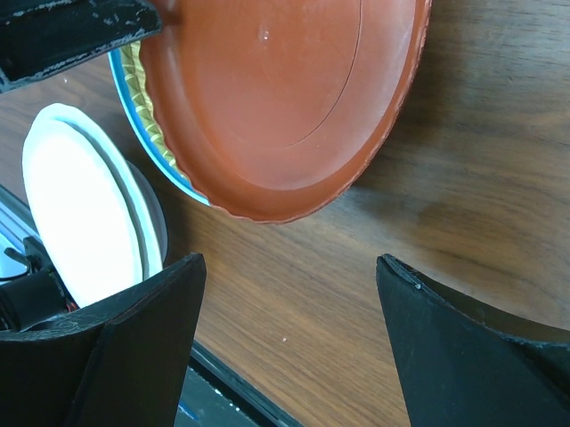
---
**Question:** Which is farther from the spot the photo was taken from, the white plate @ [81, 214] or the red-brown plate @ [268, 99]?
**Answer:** the white plate

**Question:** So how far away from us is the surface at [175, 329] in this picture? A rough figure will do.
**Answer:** around 112 mm

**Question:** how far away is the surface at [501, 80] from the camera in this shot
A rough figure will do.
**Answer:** around 138 mm

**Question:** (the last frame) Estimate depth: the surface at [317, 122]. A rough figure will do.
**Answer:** around 163 mm

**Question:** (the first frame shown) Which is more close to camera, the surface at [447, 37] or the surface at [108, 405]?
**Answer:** the surface at [108, 405]

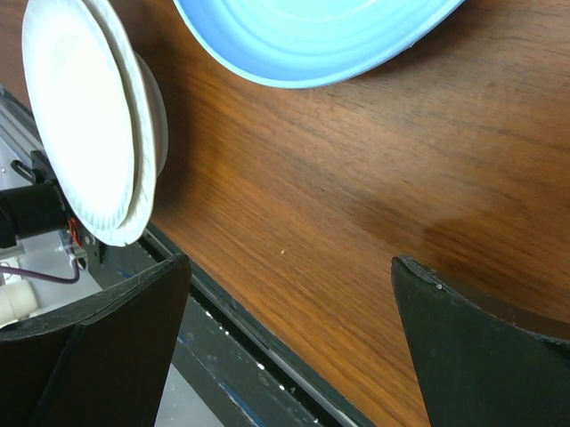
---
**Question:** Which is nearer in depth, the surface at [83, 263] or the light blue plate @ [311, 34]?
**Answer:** the light blue plate @ [311, 34]

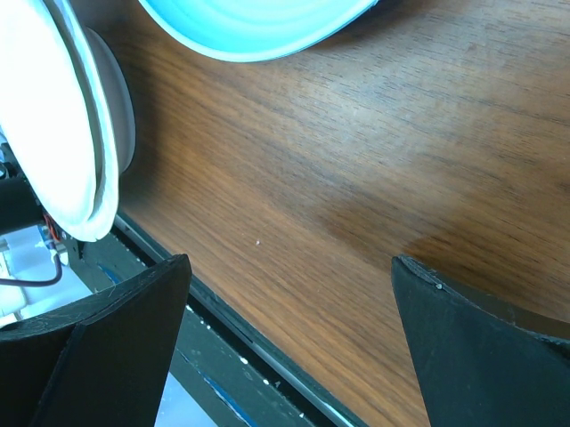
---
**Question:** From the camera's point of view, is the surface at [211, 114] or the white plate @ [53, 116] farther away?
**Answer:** the white plate @ [53, 116]

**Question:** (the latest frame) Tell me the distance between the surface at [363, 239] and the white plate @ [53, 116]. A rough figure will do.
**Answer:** around 231 mm

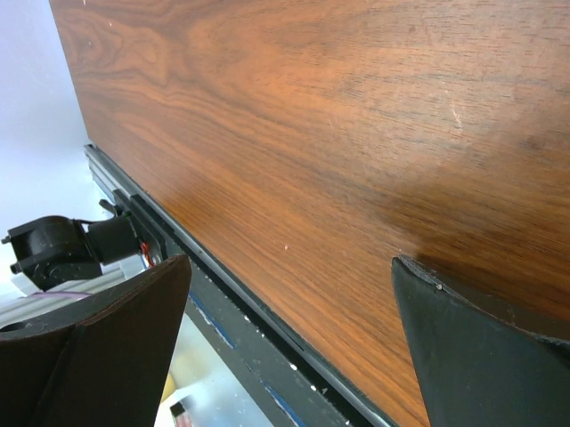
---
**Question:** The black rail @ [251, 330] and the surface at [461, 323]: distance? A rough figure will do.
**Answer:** around 258 mm

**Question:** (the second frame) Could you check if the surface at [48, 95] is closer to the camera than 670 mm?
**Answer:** yes

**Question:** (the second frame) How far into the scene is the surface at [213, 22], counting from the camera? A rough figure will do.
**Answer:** around 186 mm

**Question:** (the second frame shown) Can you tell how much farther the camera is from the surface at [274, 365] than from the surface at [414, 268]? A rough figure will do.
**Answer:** around 149 mm

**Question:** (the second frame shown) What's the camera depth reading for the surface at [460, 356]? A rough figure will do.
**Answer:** around 89 mm

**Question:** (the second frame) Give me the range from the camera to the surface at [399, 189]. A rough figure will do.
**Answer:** around 166 mm

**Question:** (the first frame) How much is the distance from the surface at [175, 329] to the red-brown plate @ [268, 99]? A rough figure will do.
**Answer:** around 119 mm

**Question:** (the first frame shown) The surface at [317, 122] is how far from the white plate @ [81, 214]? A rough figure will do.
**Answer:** around 250 mm

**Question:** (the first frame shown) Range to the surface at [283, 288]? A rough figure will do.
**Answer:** around 241 mm

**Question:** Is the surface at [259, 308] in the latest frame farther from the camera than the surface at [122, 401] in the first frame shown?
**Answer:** yes

